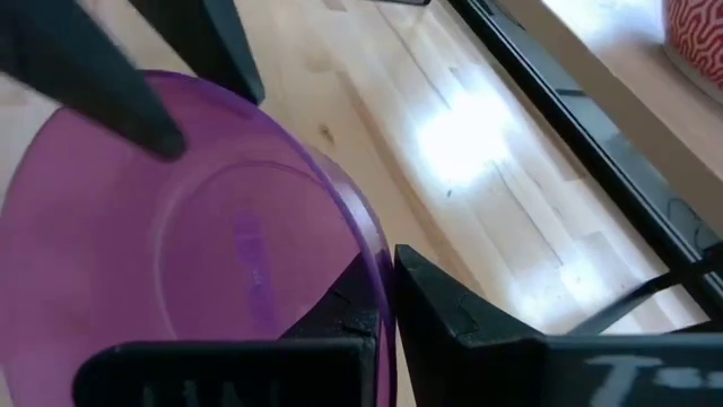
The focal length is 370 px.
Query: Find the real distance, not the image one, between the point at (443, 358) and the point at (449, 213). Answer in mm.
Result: about 218 millimetres
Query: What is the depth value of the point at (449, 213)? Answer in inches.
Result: about 11 inches
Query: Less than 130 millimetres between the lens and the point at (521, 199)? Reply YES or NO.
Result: NO
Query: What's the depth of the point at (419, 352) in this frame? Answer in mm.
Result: about 80 millimetres
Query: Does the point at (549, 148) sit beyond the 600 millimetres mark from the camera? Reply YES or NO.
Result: NO
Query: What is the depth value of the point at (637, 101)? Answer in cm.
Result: about 13 centimetres
